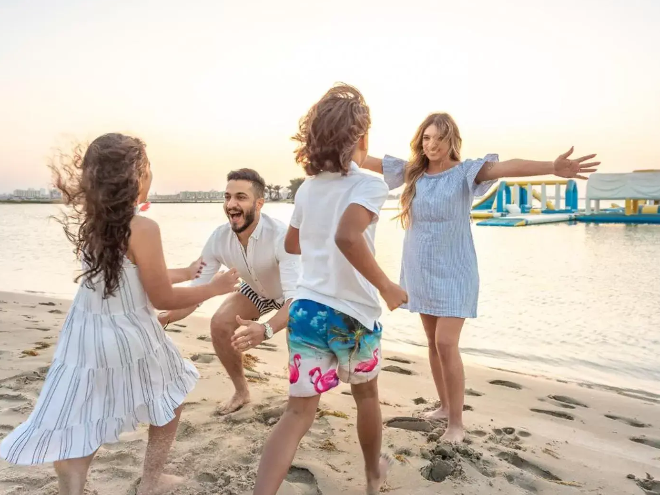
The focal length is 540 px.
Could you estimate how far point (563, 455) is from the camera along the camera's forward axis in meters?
2.81

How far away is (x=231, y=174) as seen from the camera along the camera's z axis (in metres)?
2.98

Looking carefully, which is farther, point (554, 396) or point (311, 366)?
point (554, 396)

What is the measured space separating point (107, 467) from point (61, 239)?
1814cm

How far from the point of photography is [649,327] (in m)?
6.27

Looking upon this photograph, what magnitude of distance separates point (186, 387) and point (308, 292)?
0.73 m

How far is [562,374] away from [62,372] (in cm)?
395

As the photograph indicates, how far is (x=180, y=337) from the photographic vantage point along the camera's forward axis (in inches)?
210

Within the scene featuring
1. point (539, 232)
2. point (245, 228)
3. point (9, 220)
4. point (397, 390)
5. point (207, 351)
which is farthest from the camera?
point (9, 220)

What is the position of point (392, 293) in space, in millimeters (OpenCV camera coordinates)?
(226, 165, 1960)

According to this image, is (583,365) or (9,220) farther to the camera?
(9,220)

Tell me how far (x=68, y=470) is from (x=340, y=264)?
1303 millimetres

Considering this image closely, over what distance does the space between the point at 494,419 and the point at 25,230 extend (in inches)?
964

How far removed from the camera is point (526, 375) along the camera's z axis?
4.44 m

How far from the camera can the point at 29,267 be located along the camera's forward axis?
11.3 meters

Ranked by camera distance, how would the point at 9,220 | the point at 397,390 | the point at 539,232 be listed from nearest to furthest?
the point at 397,390 → the point at 539,232 → the point at 9,220

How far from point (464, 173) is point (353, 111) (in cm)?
121

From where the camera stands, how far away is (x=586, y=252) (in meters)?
14.6

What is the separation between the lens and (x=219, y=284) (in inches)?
89.4

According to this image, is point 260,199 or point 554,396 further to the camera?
point 554,396

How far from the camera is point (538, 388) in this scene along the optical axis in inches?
160

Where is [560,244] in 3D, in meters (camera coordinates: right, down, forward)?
(7.31, -0.12, 17.10)

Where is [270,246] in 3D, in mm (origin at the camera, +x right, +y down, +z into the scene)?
(-336, -11, 3067)
